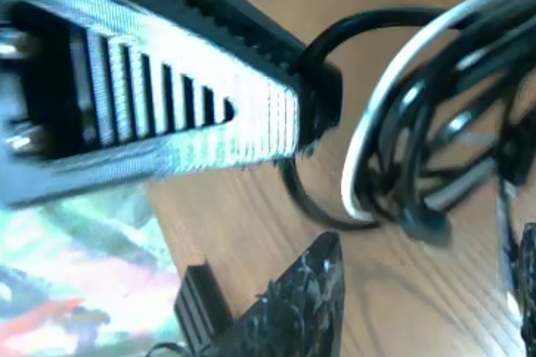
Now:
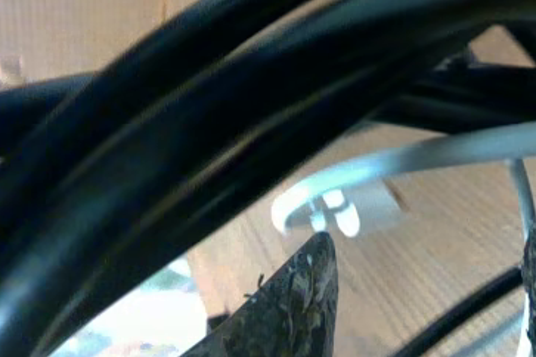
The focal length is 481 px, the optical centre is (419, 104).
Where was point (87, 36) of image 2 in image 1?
out of view
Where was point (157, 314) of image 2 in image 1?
[97, 279]
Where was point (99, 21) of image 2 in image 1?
out of view
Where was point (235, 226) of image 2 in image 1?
[234, 184]
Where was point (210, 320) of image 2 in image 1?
[180, 273]
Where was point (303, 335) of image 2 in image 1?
on the gripper
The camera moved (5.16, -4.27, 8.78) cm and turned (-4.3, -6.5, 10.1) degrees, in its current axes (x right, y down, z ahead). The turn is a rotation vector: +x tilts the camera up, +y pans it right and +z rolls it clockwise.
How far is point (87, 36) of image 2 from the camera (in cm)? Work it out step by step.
Match in image 1: out of view, so can't triangulate
Depth by eye ≈ 65.3 cm
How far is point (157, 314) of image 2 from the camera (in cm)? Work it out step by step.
Match in image 1: (97, 279)
Lens distortion: small
Corrected for the turn = (97, 279) rotated by (4.3, 6.5, -10.1) degrees = (206, 274)
Shift in x = 206 - 157 = 49 px
Pixels from centre = 206 - 419 = -213 px
Depth = (focal length * move right - pixels from centre * move ahead) / shift = (481 * 5.16 - (-213) * 8.78) / 49 = (2481.96 - (-1870.14)) / 49 = 4352.1 / 49 = 88.8 cm
